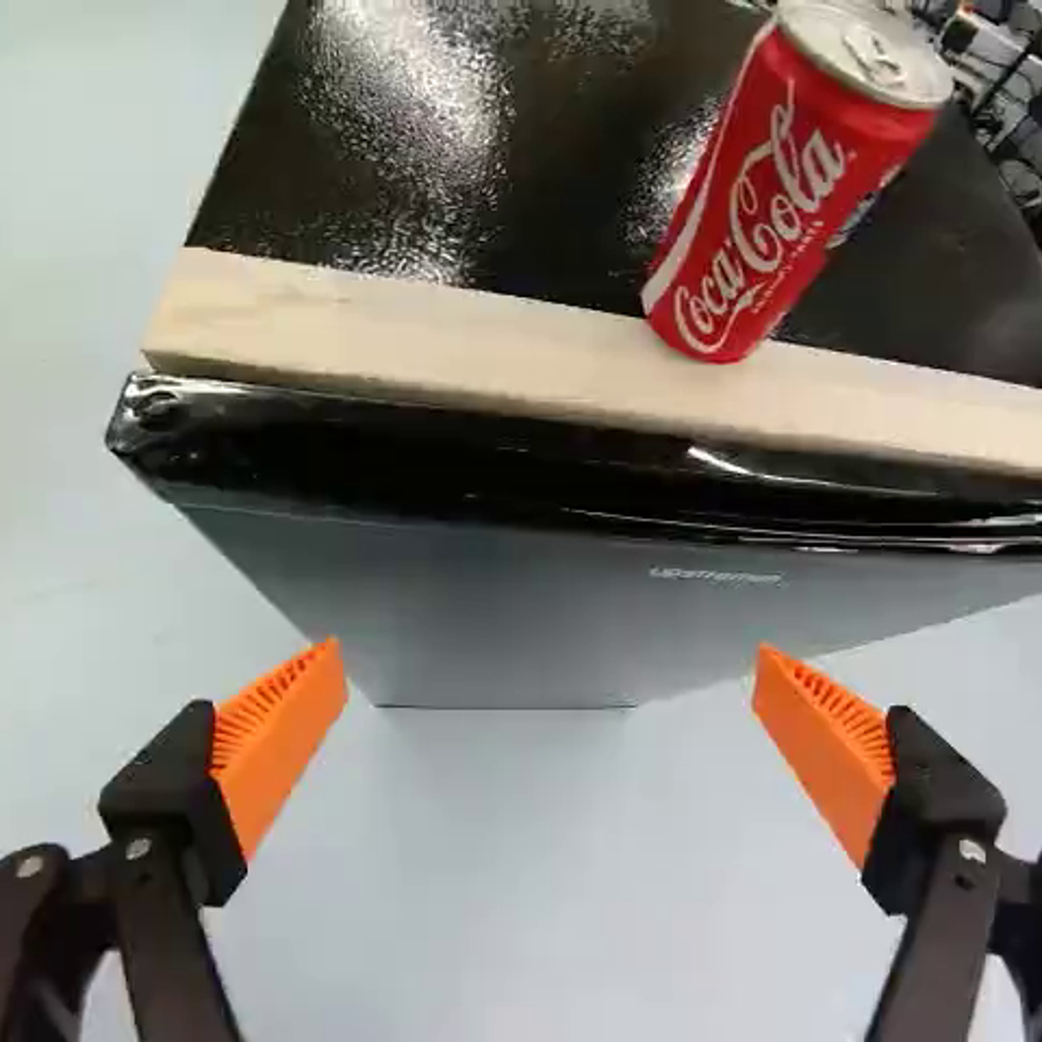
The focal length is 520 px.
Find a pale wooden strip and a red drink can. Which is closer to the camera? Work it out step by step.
Pale wooden strip: at (493, 354), depth ≈ 21.7 cm
Red drink can: at (776, 194), depth ≈ 16.2 cm
Comparison: 16.2 < 21.7
Closer to the camera: red drink can
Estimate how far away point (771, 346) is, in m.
0.25
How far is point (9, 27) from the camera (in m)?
1.29
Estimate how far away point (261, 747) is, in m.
0.13
